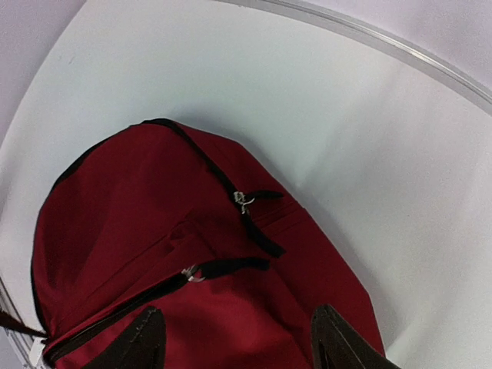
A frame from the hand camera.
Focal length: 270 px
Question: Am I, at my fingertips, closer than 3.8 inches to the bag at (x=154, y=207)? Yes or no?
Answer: No

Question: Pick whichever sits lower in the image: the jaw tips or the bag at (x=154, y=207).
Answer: The jaw tips

